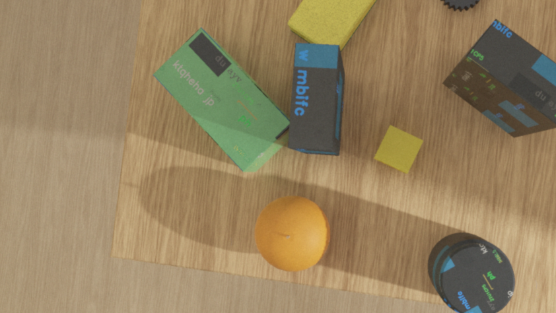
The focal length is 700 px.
From the viewpoint of this photo, the box at (x=225, y=101) is 0.666 m away.
The surface at (x=438, y=310) has a depth from the camera of 1.480 m.
By my estimate, the block at (x=398, y=149) is 0.687 m from the camera.
From the viewpoint of this photo, the surface at (x=235, y=157) is 0.663 m away.
Of the surface at (x=134, y=255) and the surface at (x=271, y=296), the camera is closer to the surface at (x=134, y=255).
The camera is separated from the surface at (x=271, y=260) by 0.679 m.
The range from the camera to the surface at (x=306, y=287) is 1.515 m.
In this image, the depth of the surface at (x=407, y=41) is roughly 0.724 m.
